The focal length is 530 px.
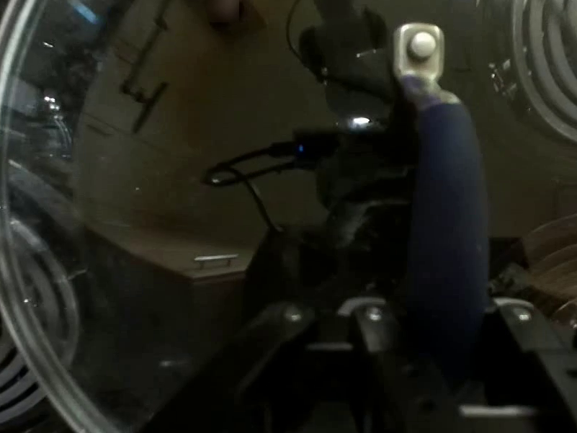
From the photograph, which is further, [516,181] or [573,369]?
[516,181]

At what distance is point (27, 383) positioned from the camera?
1.147ft

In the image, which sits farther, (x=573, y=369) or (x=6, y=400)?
(x=6, y=400)

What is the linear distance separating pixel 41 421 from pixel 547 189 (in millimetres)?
379

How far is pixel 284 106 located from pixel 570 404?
249 millimetres

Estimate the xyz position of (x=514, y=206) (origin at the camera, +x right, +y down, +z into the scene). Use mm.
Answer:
(154, -7, 349)

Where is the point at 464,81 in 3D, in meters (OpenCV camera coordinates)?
(0.105, -0.080, 0.310)

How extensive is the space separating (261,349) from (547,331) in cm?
6.7

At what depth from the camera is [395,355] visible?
0.102 meters

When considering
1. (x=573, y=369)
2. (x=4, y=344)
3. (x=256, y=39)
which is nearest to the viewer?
(x=573, y=369)

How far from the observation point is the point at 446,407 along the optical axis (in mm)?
83

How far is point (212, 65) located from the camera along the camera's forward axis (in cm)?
29.4

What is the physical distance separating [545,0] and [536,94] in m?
0.053

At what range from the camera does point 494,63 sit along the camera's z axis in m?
0.307

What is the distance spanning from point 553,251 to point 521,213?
4.2 centimetres

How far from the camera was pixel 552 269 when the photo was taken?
1.212 feet

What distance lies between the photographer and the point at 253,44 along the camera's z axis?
29.2cm

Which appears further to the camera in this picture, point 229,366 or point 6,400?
point 6,400

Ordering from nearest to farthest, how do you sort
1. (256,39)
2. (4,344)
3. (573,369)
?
(573,369) → (256,39) → (4,344)

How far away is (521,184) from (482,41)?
100 millimetres

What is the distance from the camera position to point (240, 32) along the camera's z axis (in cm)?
28.9

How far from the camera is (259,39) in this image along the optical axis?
0.954 feet

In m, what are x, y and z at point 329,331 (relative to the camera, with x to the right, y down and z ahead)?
(0.010, 0.028, 0.126)
